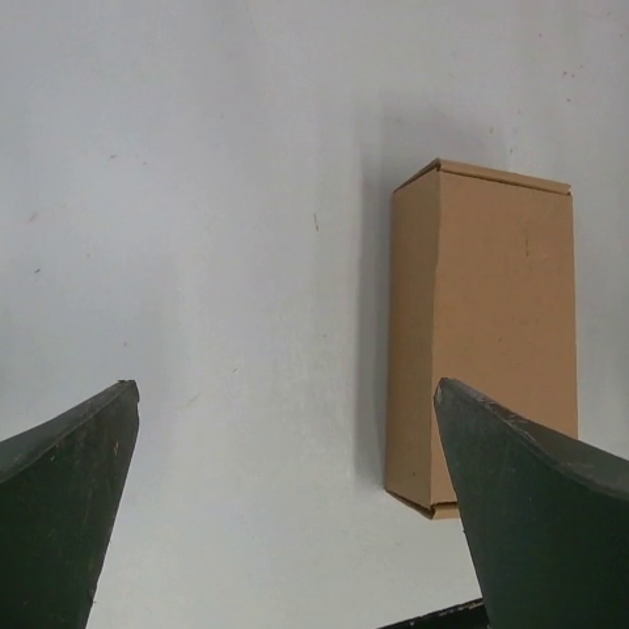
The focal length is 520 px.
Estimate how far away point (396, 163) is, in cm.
32.1
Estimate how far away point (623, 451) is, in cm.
34.9
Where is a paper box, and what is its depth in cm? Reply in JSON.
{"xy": [484, 334], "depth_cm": 26.5}
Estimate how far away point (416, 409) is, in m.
0.271
